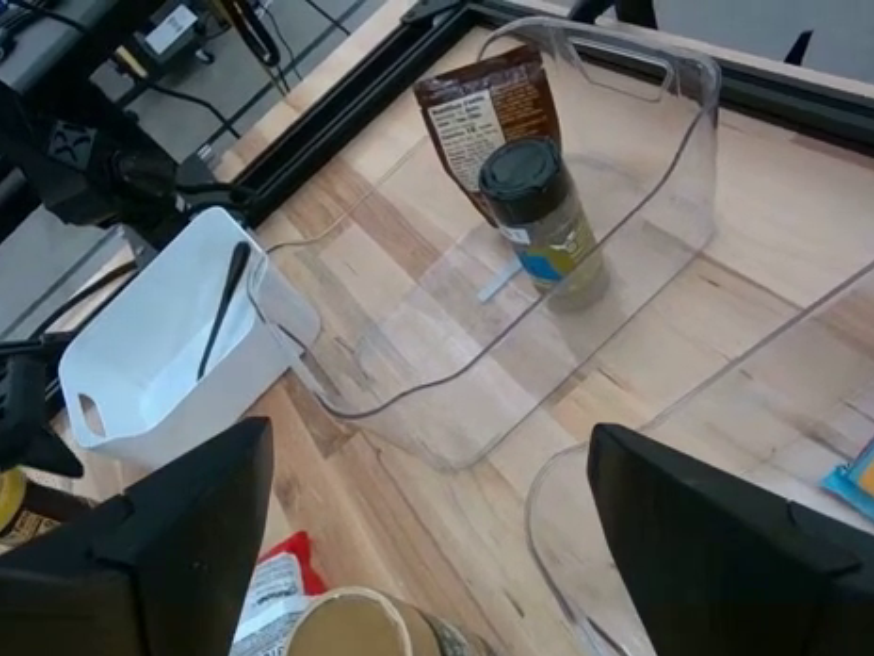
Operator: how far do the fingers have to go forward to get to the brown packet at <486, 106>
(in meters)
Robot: 0.296m
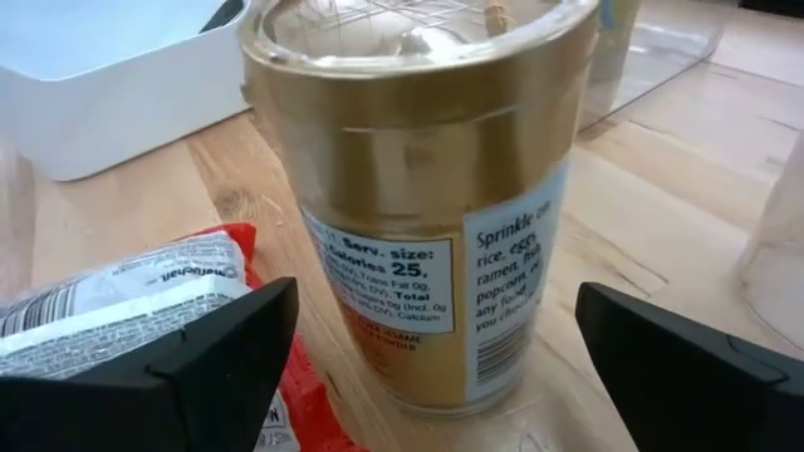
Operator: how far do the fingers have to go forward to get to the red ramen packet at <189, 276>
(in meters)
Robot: 0.025m
